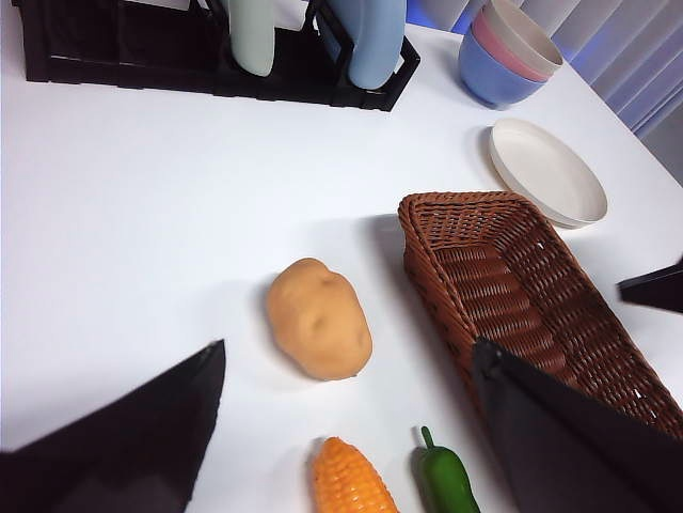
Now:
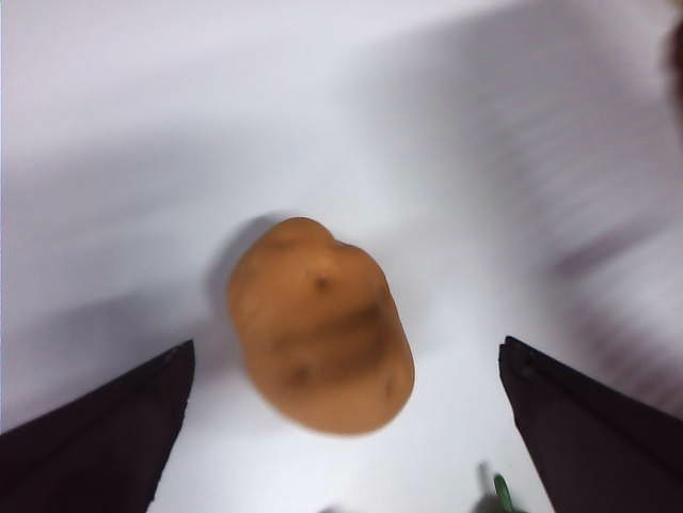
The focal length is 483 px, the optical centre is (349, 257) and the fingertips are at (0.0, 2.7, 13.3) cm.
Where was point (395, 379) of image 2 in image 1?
[362, 337]
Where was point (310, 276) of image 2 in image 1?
[318, 278]
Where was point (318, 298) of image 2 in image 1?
[323, 288]
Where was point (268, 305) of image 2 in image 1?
[298, 289]
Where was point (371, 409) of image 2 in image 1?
[351, 348]
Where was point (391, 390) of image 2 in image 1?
[360, 341]
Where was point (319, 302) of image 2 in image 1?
[323, 290]
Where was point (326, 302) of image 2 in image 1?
[326, 291]
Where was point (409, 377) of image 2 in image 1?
[369, 341]
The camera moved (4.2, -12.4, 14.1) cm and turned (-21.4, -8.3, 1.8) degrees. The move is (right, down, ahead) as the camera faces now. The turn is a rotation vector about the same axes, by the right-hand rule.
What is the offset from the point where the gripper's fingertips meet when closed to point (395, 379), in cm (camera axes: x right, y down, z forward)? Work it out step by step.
In image 1: (362, 337)
Lens distortion: small
Without the rotation = (362, 337) rotated by (21.4, 8.3, -1.8) degrees = (434, 152)
Shift in y = 152 - 379 = -227 px
Pixels from centre = 152 - 257 = -105 px
Depth = (focal length × move down - pixels from centre × move ahead) / shift = (483 × (-12.4) - (-105) × 14.1) / (-227) = (-5989.2 - (-1480.5)) / (-227) = -4508.7 / (-227) = 19.9 cm
Right of the camera = (x - centre x) × depth / focal length = (395 - 349) × 19.9 / 483 = 1.9 cm
Down from the camera = (y - centre y) × depth / focal length = (379 - 257) × 19.9 / 483 = 5.0 cm
From the fingertips = (right, down, depth) - fingertips = (1.9, 5.0, 19.9) - (0.0, 2.7, 13.3) = (1.9, 2.3, 6.6) cm
Would the fingertips close on that exact spot? no
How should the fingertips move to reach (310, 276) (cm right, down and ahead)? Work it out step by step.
In image 1: (318, 278)
Lens distortion: small
Without the rotation = (318, 278) rotated by (21.4, 8.3, -1.8) degrees = (387, 91)
Shift in y = 91 - 276 = -185 px
Pixels from centre = 91 - 257 = -166 px
Depth = (focal length × move down - pixels from centre × move ahead) / shift = (483 × (-12.4) - (-166) × 14.1) / (-185) = (-5989.2 - (-2340.6)) / (-185) = -3648.6 / (-185) = 19.7 cm
Right of the camera = (x - centre x) × depth / focal length = (310 - 349) × 19.7 / 483 = -1.6 cm
Down from the camera = (y - centre y) × depth / focal length = (276 - 257) × 19.7 / 483 = 0.8 cm
From the fingertips = (right, down, depth) - fingertips = (-1.6, 0.8, 19.7) - (0.0, 2.7, 13.3) = (-1.6, -1.9, 6.4) cm
Would the fingertips close on that exact spot? no
